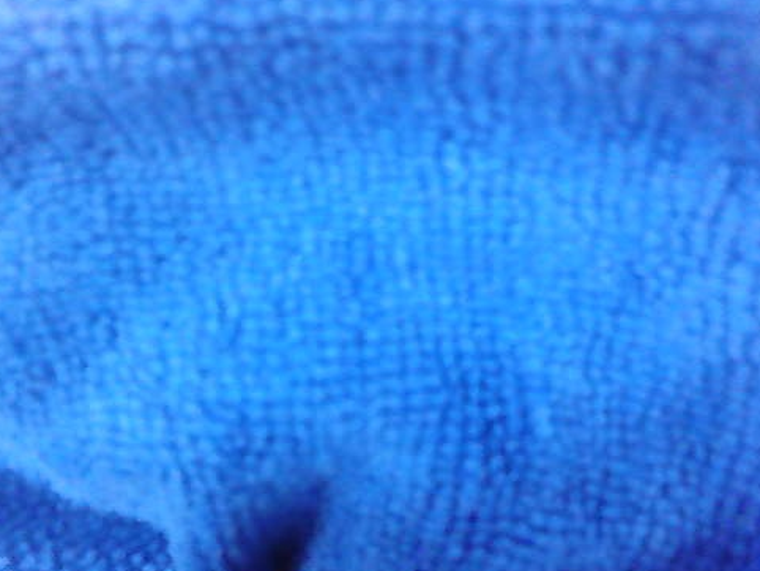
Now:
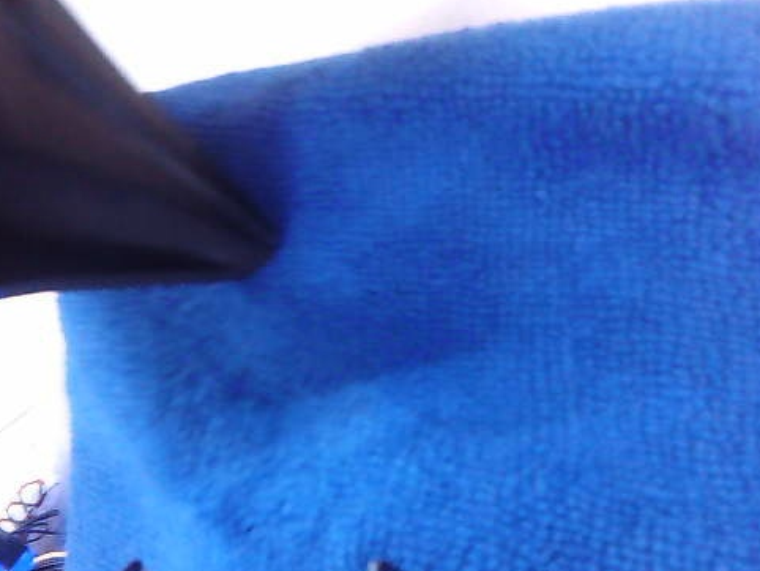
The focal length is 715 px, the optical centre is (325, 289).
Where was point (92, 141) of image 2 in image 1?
out of view
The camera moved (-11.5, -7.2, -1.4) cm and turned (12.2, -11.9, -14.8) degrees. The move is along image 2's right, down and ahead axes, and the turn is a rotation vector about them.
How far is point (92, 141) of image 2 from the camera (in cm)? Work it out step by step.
Match in image 1: out of view, so can't triangulate
Depth ≈ 10.2 cm
